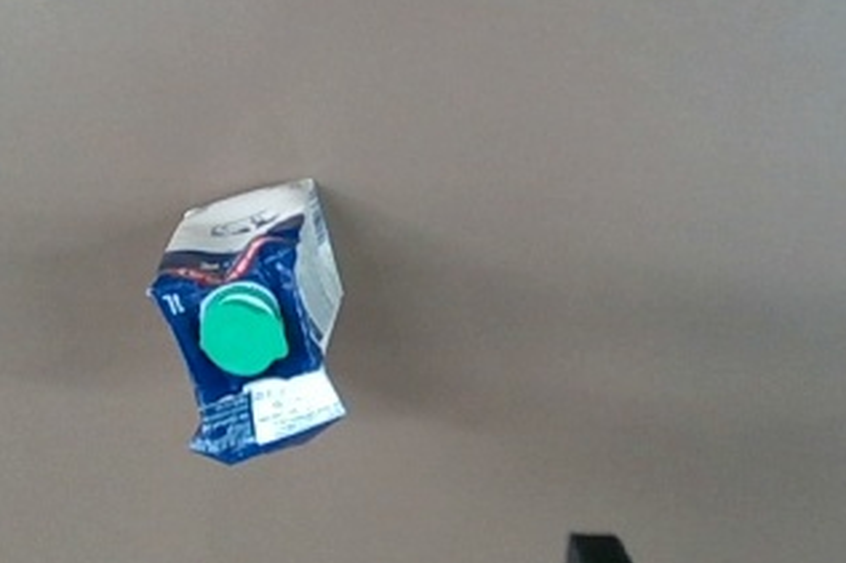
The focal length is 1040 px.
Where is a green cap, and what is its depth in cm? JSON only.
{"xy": [241, 332], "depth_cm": 38.9}
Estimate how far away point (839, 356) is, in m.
0.585
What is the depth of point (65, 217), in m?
0.582
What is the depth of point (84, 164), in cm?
57.7
